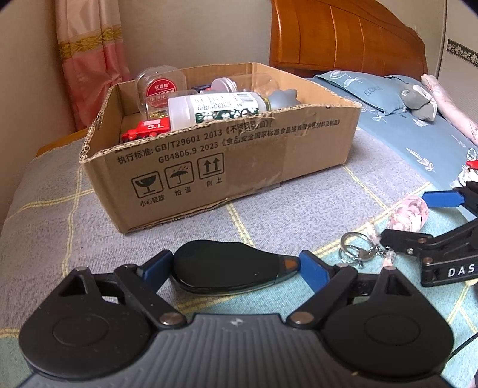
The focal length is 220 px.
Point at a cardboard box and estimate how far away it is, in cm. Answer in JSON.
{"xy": [239, 167], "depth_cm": 17.3}
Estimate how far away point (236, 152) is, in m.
0.163
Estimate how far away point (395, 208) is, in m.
0.195
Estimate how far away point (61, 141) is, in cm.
29.3
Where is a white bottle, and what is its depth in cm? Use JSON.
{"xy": [215, 110], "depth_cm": 16.9}
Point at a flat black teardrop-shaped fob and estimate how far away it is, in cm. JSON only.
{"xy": [227, 266], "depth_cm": 13.6}
